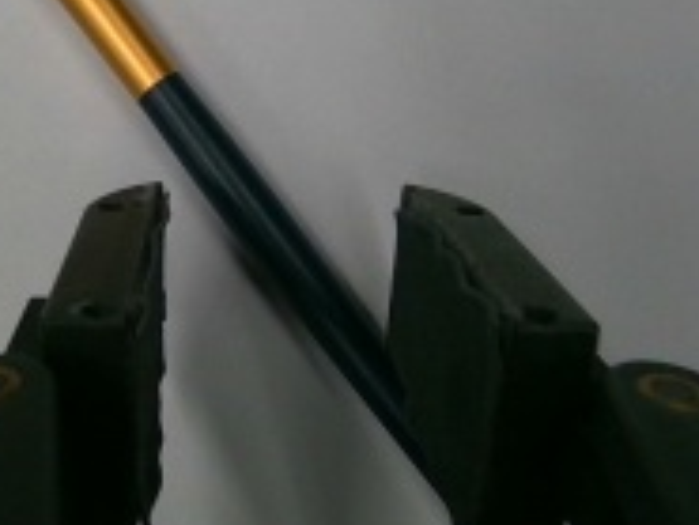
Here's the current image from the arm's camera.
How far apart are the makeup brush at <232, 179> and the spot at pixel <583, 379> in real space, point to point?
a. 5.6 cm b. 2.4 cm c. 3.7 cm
a
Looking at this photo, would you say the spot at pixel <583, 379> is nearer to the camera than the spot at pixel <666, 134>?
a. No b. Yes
b
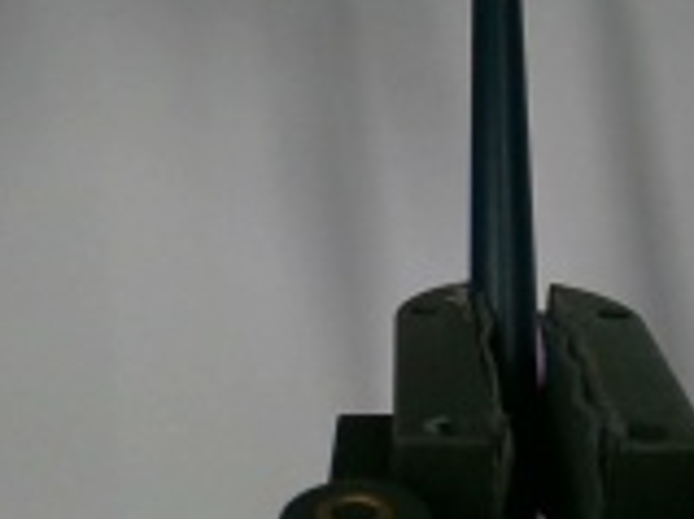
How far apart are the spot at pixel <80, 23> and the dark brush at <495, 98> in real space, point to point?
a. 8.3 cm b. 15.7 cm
b
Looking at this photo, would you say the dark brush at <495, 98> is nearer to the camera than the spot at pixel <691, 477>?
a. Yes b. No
b
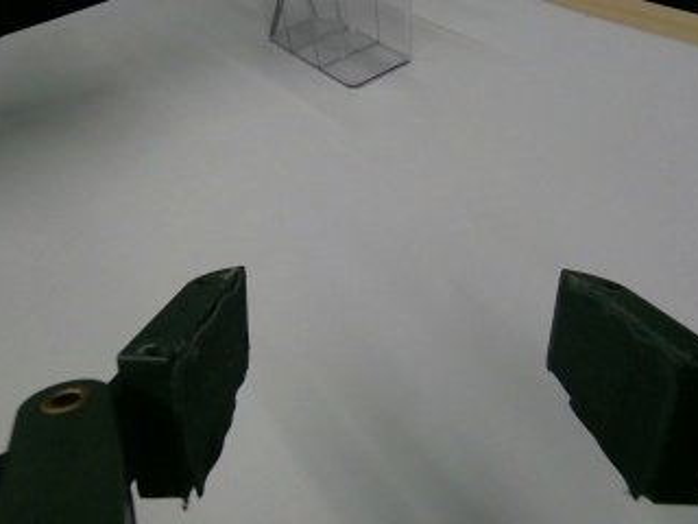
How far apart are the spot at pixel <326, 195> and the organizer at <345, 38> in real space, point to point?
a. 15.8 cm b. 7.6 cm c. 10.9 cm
a
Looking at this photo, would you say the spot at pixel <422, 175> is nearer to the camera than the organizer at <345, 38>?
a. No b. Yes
b
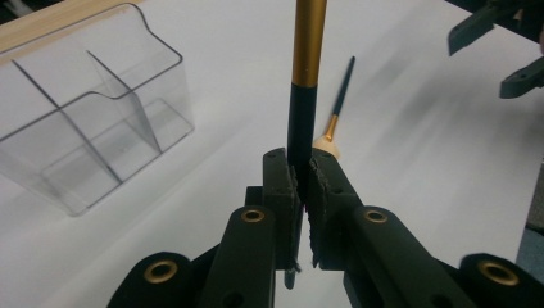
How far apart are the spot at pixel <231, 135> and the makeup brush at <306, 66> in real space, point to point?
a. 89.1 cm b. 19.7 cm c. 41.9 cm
b
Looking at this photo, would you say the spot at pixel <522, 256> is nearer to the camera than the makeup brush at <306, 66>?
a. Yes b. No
b
